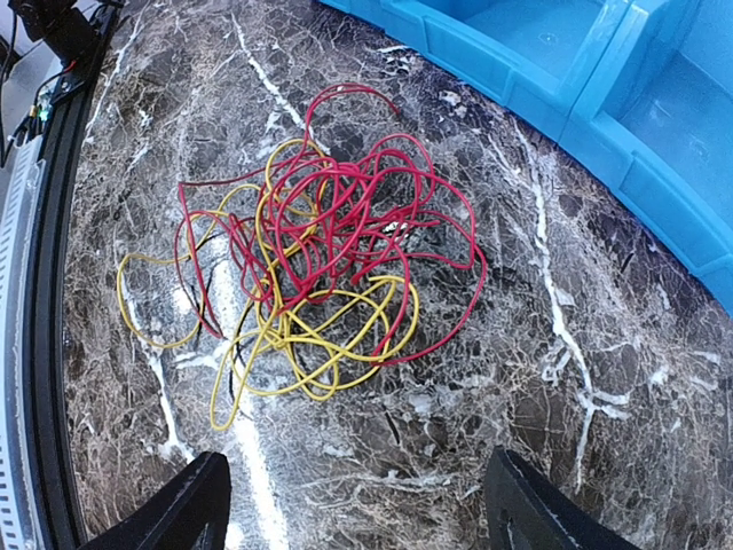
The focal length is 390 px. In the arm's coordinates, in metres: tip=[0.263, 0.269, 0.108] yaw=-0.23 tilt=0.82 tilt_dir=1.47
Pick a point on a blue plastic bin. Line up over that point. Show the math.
Blue plastic bin: pixel (649, 126)
Where the gripper would land: (385, 447)
Gap right in the picture ≈ 0.203 m
Gap up in the picture ≈ 0.192 m
Picture right, in the arm's axes = (cos(yaw), sin(yaw)) = (cos(-0.23), sin(-0.23)) = (0.974, -0.228)
Picture up, in the arm's axes = (-sin(yaw), cos(yaw)) = (0.228, 0.974)
Move = gap right · picture right + gap up · picture up = 0.203 · (0.974, -0.228) + 0.192 · (0.228, 0.974) = (0.241, 0.141) m
New position = tip + move = (0.263, 0.269) + (0.241, 0.141) = (0.504, 0.410) m
Distance to move = √(0.241² + 0.141²) = 0.279 m
Lined up before moving (within 0.02 m)? 0.279 ≥ 0.02, so no
